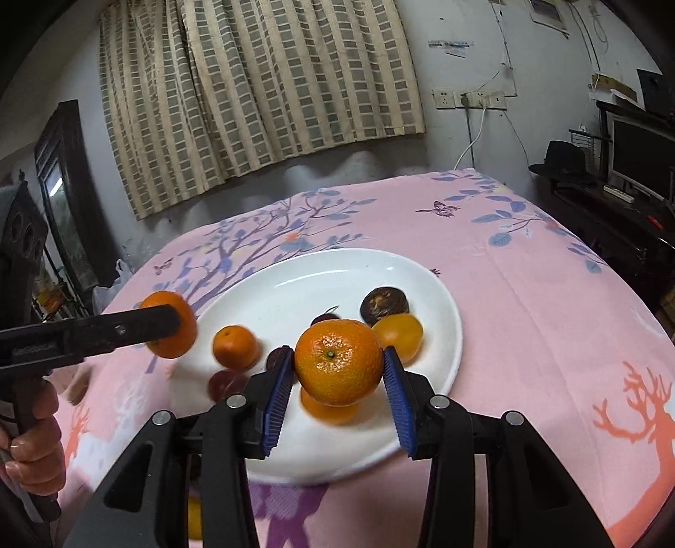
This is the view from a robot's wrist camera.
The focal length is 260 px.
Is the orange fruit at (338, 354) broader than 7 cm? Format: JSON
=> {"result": false}
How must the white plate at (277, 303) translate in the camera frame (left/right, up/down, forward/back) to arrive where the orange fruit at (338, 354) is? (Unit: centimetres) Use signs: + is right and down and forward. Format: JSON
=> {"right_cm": 7.0, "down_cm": 0.9, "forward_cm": -18.6}
